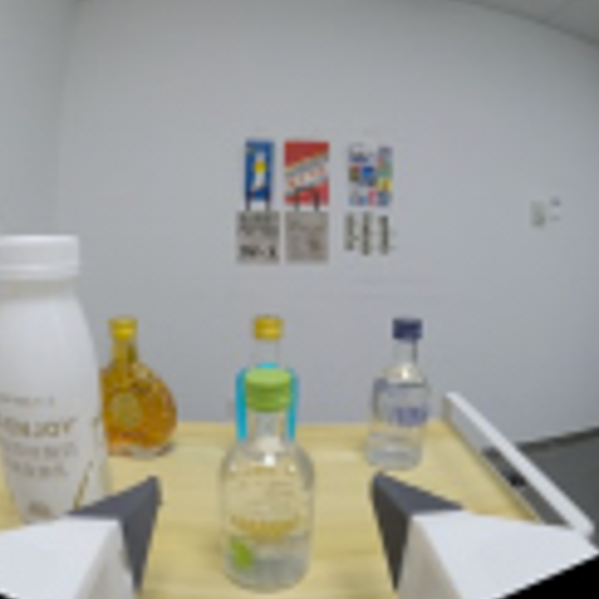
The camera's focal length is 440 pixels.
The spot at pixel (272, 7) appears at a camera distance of 179 cm.
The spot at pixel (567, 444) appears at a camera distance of 221 cm.
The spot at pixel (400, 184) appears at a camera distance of 195 cm.
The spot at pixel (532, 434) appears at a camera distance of 219 cm.
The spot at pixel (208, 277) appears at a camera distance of 195 cm.
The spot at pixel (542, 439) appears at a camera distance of 219 cm.
